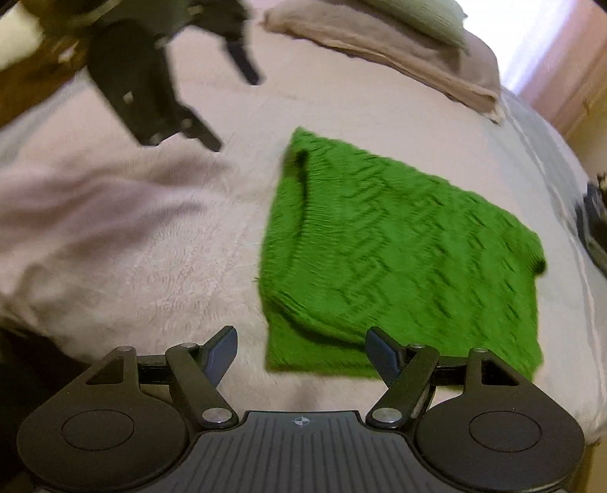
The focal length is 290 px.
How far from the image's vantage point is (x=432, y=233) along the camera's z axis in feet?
0.97

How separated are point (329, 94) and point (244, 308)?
442 millimetres

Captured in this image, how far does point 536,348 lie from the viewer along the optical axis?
0.26 metres

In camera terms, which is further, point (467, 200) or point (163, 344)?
point (467, 200)

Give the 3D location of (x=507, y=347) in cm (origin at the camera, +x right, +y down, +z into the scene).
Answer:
(23.1, 11.0, 25.0)

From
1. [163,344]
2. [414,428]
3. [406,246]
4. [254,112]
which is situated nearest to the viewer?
[414,428]

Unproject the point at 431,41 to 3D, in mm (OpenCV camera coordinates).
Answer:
(359, -589, 606)

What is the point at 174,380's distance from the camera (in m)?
0.07

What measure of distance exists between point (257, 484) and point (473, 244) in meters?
0.34

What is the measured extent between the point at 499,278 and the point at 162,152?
45.3 cm

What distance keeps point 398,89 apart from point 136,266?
26.08 inches

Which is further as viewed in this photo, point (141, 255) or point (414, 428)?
point (141, 255)

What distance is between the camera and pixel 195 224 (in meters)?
0.28

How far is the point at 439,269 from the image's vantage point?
0.902ft

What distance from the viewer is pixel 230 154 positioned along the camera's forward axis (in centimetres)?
35.0

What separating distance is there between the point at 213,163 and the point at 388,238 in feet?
0.74

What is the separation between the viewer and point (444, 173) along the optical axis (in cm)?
44.1

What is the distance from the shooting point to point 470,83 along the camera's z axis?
63.6 cm

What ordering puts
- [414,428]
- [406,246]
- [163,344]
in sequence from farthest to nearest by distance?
1. [406,246]
2. [163,344]
3. [414,428]

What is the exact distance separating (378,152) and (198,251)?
30.7 cm

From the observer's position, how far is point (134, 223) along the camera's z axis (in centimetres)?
27.1

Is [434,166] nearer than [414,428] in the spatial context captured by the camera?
No

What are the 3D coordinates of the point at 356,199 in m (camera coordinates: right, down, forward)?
(0.056, -0.049, 0.296)
